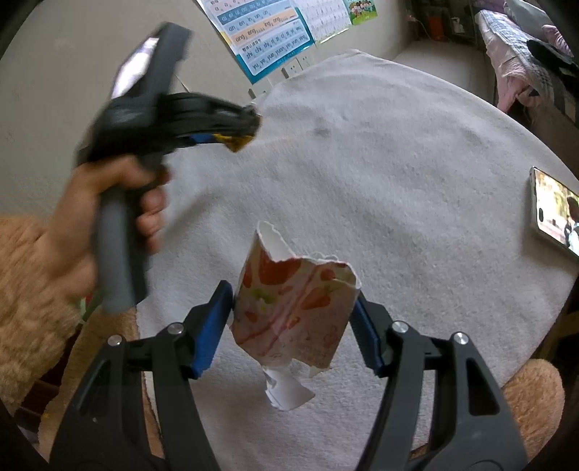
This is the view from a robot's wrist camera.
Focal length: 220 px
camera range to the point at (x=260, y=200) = 233 millimeters
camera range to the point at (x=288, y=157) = 251 millimeters
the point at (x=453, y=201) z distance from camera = 145 millimeters
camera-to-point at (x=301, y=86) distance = 344 millimeters
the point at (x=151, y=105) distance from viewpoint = 98 millimeters
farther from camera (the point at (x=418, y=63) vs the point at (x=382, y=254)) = The point at (x=418, y=63)
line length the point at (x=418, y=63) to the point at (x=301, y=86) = 1408 millimeters
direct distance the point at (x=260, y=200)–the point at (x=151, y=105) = 151 millimeters
